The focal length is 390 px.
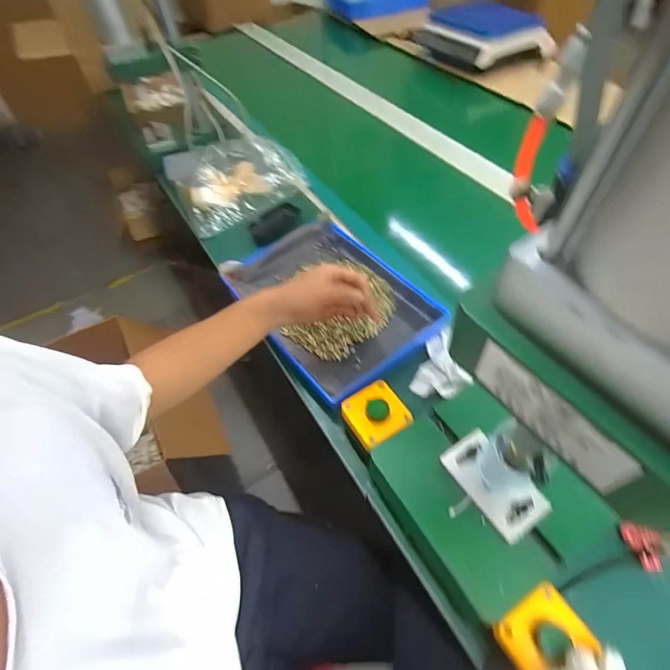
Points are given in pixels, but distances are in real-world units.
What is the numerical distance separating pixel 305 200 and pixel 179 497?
60.1 centimetres

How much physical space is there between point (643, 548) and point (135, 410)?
1.895 feet

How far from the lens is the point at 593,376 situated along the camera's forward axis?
0.16m

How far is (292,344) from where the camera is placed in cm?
62.1

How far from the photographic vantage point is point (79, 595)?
258 millimetres

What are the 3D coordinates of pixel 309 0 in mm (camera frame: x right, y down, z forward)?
(-145, -1894, 2208)

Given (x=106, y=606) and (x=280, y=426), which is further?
(x=280, y=426)

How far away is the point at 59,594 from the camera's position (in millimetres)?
243

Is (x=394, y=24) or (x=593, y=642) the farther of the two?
(x=394, y=24)

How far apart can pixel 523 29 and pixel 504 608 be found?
4.424ft

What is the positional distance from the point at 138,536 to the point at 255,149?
2.618 feet

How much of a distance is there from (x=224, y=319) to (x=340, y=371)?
18.5cm

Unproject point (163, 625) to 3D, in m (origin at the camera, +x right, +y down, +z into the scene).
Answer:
(-0.163, 0.275, 0.369)

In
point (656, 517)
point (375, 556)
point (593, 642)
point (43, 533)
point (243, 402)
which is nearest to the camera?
point (656, 517)

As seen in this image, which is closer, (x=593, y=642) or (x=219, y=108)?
(x=593, y=642)

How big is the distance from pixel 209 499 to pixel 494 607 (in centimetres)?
40.5

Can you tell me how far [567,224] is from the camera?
15.8cm

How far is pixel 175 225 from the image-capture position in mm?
1664

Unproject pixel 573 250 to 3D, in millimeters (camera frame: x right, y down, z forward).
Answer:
(99, -35, 163)

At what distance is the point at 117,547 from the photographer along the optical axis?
0.31m

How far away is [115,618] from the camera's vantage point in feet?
0.96

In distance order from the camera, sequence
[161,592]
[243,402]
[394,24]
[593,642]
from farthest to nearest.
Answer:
1. [394,24]
2. [243,402]
3. [161,592]
4. [593,642]

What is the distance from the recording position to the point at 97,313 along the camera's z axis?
5.309ft
